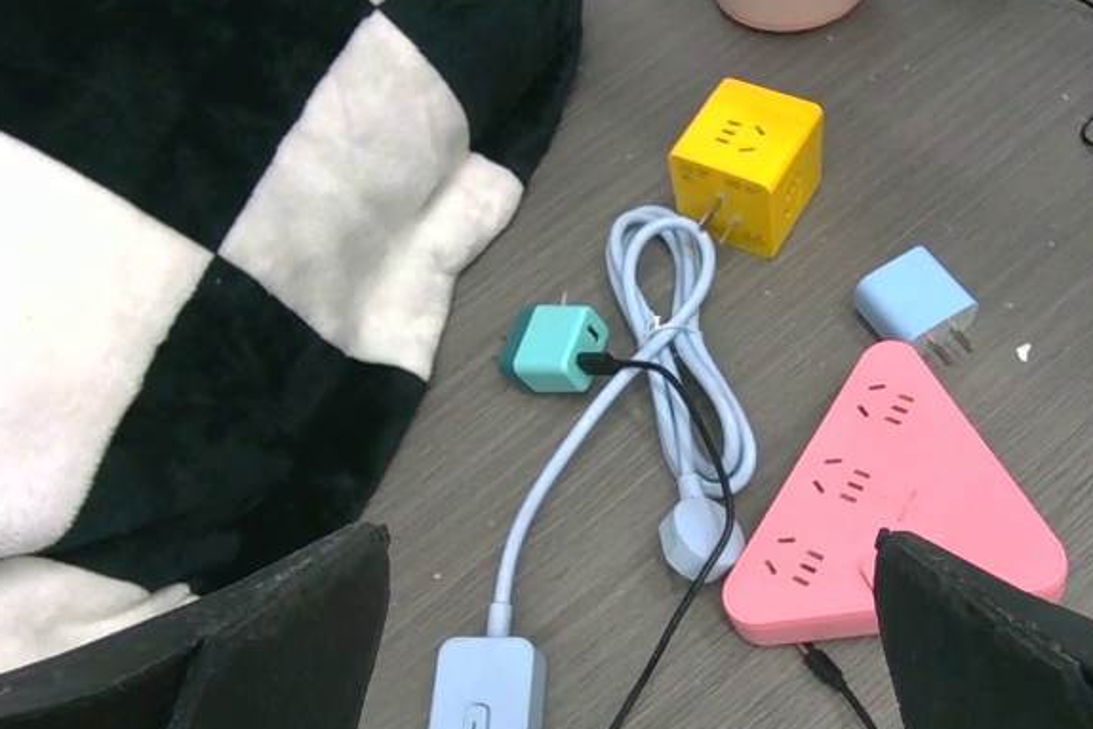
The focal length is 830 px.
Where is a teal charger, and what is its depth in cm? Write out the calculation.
Location: (556, 332)
Edge pixels: (503, 349), (604, 349)
Size in the image = 604 - 503 = 101 px
True size ≈ 5.1 cm
Depth = focal length × true size / size in the image = 830 × 5.1 / 101 = 41.9 cm
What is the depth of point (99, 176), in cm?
31.5
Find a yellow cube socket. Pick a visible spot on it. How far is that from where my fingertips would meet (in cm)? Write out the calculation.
Where the fingertips would meet: at (629, 541), depth ≈ 14.9 cm
Yellow cube socket: at (747, 153), depth ≈ 40.5 cm
Ahead = object depth - fingertip depth = 40.5 - 14.9 = 25.6 cm
Right of the fingertips ≈ 5.4 cm
Down from the fingertips ≈ -16.1 cm
Straight-line distance = √(ahead² + right² + down²) = √(25.6² + 5.4² + (-16.1)²) = 30.7 cm
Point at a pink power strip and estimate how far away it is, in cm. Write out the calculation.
Location: (897, 471)
Edge pixels: (745, 637), (991, 454)
Size in the image = √((991 - 745)² + (637 - 454)²) = 307 px
True size ≈ 12.7 cm
Depth = focal length × true size / size in the image = 830 × 12.7 / 307 = 34.3 cm
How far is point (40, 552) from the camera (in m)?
0.32
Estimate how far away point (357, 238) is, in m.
0.41
